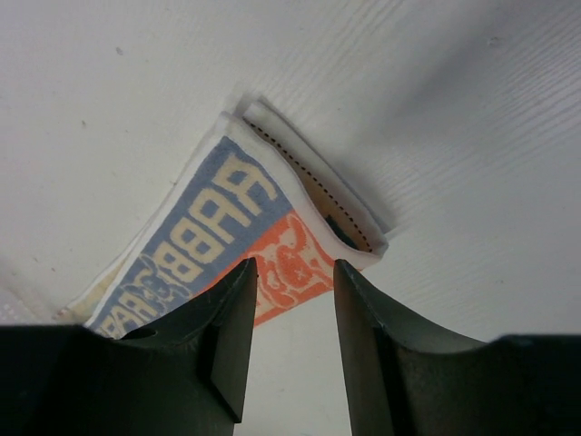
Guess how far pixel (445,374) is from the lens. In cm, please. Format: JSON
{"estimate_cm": 4.5}
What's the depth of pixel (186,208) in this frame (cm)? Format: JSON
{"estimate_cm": 26.4}
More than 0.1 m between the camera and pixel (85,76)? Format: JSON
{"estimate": true}
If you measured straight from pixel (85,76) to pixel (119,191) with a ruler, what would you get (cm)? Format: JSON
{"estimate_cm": 8.9}
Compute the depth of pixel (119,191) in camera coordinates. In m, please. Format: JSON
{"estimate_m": 0.288}
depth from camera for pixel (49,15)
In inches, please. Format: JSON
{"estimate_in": 8.5}
